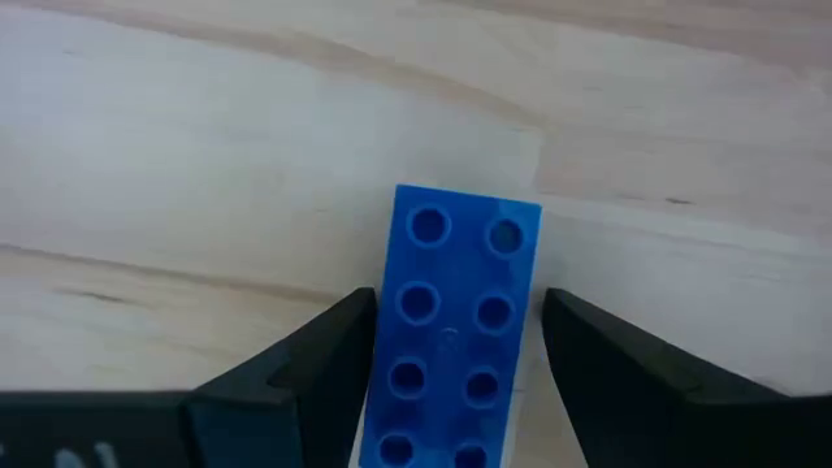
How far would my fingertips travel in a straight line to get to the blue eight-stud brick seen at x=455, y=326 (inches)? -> 0.8 in.
